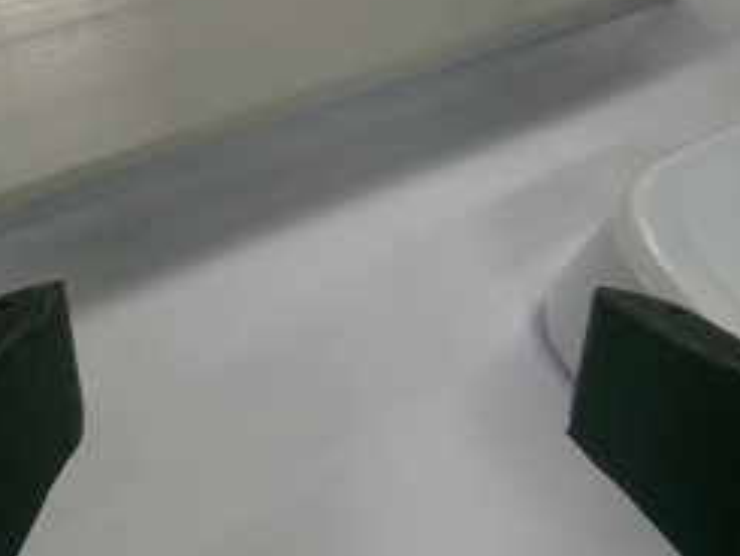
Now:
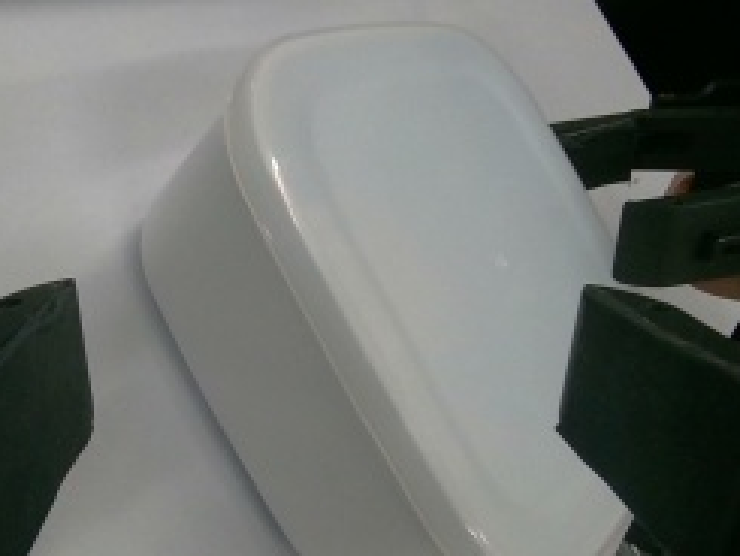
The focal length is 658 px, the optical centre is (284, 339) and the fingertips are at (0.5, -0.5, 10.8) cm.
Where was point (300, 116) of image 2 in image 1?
[670, 201]
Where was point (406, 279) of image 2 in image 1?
out of view
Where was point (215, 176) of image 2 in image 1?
[600, 252]
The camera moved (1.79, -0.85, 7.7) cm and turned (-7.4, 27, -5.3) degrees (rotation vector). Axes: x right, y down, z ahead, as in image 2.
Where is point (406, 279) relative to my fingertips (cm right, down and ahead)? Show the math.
Same point in image 1: out of view, so can't triangulate
Depth by eye ≈ 12.7 cm
Right of the camera = (x − centre x) × depth ÷ focal length = (406 − 284) × 12.7 ÷ 658 = 2.4 cm
Down from the camera = (y − centre y) × depth ÷ focal length = (279 − 339) × 12.7 ÷ 658 = -1.2 cm
From the fingertips = (right, down, depth) − fingertips = (2.4, -1.2, 12.7) − (0.5, -0.5, 10.8) = (1.9, -0.7, 1.9) cm
Would the fingertips close on that exact spot? no
